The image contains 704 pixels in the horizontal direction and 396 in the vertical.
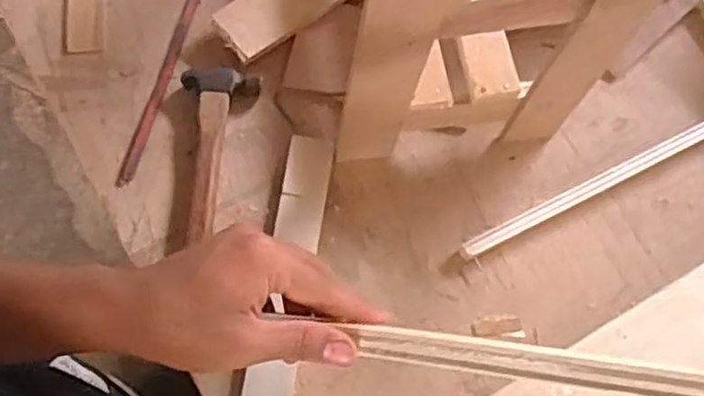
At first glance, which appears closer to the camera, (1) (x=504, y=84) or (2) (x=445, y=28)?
(2) (x=445, y=28)

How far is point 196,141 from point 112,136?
0.10m

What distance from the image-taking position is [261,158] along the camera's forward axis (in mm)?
780

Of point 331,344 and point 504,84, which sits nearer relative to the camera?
point 331,344

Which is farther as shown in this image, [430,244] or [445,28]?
[430,244]

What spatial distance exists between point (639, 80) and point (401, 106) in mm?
335

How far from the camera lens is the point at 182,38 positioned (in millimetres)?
825

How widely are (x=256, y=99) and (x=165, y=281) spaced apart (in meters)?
0.45

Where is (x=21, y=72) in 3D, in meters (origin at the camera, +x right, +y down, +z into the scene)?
(-0.799, -0.303, 1.602)

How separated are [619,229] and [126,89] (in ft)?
1.81

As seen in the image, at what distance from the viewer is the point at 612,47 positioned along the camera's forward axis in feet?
2.03

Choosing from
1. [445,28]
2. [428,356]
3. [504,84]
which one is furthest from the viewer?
[504,84]

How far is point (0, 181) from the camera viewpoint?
1.50m

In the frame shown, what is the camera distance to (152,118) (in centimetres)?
77.6

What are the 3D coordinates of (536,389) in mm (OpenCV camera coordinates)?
(161, 171, 688)

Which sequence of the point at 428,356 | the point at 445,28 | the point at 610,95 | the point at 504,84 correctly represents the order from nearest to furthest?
1. the point at 428,356
2. the point at 445,28
3. the point at 504,84
4. the point at 610,95

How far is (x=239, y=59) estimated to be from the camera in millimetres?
801

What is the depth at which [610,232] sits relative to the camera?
2.527 ft

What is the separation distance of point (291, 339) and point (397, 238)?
1.214 feet

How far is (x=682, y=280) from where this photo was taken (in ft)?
2.45

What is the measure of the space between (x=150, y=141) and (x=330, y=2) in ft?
0.87

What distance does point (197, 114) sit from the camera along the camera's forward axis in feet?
2.54

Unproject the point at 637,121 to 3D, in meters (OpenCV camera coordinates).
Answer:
(0.309, -0.087, 0.834)
